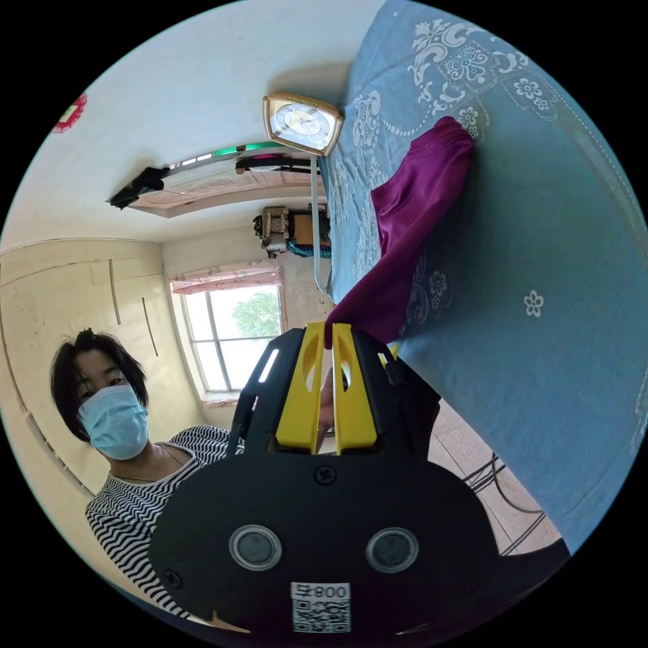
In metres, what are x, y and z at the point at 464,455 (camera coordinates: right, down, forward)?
(1.071, 0.956, 1.051)

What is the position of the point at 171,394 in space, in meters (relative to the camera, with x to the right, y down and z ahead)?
(-3.998, 1.603, 3.764)

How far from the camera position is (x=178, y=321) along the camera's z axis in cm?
409.1

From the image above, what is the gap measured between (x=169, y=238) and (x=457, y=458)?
594.1 cm

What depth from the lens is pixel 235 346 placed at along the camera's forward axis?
4860 millimetres

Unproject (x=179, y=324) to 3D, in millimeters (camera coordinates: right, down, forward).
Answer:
(-3891, -205, 4112)

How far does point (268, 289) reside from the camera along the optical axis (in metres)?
4.37

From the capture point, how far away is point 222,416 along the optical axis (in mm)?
5100

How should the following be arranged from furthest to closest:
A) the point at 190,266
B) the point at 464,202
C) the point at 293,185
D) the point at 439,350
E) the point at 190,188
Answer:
the point at 190,266
the point at 293,185
the point at 190,188
the point at 439,350
the point at 464,202

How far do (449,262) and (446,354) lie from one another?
190 millimetres

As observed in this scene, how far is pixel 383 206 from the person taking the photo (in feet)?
1.60

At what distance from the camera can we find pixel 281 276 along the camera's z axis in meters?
4.08

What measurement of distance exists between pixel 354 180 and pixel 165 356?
17.357 feet

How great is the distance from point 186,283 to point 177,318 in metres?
1.04

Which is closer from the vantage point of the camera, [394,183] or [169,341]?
[394,183]

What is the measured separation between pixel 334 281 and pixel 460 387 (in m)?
1.27

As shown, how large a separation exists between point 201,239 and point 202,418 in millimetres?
5206

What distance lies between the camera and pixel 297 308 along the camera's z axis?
4.52m

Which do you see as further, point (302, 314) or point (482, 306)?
point (302, 314)

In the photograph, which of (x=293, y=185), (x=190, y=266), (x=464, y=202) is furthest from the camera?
(x=190, y=266)

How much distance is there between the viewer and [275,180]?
6.622ft

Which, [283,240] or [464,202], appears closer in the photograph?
[464,202]

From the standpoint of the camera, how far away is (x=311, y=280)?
4176 millimetres
